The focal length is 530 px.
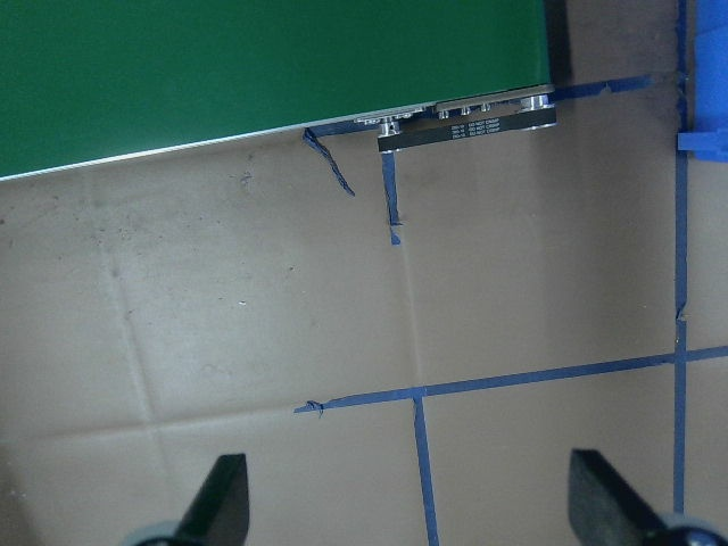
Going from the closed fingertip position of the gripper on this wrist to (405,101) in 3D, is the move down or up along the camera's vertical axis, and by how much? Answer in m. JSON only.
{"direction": "up", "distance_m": 0.172}

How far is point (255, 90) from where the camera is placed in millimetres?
353

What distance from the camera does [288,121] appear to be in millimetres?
355

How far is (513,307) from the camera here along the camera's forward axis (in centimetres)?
46.3

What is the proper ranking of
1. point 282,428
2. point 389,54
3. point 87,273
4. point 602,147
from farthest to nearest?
point 282,428 > point 87,273 > point 602,147 > point 389,54

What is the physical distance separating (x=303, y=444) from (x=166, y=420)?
12.9 centimetres

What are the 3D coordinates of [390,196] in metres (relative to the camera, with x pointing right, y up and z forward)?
(0.020, 0.064, 0.440)

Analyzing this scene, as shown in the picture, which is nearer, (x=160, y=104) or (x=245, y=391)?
(x=160, y=104)

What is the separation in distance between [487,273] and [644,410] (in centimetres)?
20.0

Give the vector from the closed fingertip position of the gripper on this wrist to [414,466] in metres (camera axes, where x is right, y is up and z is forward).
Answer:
(0.034, -0.126, 0.342)

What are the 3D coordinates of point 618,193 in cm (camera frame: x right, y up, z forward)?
(20.9, 6.6, 43.9)

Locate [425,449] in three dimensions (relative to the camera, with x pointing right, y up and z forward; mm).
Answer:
(56, -166, 497)

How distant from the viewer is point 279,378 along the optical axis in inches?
18.92

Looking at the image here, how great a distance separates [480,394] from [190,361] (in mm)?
265

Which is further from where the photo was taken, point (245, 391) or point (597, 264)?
point (245, 391)

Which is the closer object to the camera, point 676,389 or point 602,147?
point 602,147

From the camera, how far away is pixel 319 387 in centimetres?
48.3

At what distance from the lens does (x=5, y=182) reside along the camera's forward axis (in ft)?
1.437

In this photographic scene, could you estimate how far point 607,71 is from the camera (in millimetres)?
415

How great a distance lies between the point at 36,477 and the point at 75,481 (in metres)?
0.038

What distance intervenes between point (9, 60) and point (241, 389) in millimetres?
308

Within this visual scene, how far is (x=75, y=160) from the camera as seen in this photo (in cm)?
36.1

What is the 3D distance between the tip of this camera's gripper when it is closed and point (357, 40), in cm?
28.2

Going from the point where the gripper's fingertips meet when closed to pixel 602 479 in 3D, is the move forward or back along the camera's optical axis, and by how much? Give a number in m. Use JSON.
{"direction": "back", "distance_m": 0.034}

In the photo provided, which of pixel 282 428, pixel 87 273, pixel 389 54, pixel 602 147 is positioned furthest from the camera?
pixel 282 428

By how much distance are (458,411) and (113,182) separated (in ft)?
1.185

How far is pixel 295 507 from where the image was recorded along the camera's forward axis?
1.686 feet
